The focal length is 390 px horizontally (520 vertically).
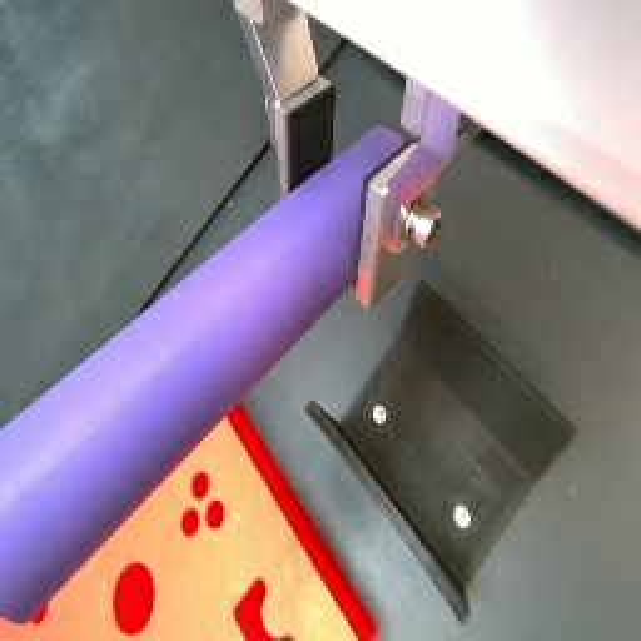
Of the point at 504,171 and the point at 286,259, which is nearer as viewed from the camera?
the point at 286,259

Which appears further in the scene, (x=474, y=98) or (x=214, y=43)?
(x=214, y=43)

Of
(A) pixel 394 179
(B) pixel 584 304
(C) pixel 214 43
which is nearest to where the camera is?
(A) pixel 394 179

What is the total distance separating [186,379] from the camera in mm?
116

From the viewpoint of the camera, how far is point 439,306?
10.80 inches

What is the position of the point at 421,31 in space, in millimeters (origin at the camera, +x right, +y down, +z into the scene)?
(19, -38, 67)

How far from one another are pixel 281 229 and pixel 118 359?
61 millimetres

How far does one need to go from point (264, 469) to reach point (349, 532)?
0.238ft

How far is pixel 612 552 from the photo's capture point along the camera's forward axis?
0.789 feet

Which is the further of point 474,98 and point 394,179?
point 394,179

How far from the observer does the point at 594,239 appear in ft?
0.946

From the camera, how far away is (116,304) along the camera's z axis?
38.7 centimetres

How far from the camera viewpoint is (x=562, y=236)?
296mm

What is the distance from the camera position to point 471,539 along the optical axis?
258 mm

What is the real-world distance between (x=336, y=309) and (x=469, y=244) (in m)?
0.115

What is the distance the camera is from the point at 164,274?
395 millimetres

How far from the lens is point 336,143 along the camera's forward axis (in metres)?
0.381

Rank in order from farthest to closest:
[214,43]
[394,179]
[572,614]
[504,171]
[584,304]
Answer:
1. [214,43]
2. [504,171]
3. [584,304]
4. [572,614]
5. [394,179]

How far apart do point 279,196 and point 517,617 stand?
0.318 meters

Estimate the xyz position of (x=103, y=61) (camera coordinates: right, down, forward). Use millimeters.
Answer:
(-186, -175, 345)

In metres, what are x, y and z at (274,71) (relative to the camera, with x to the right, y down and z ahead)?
(-0.014, -0.067, 0.138)

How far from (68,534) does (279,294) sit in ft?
0.256

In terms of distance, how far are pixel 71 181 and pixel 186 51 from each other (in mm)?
139
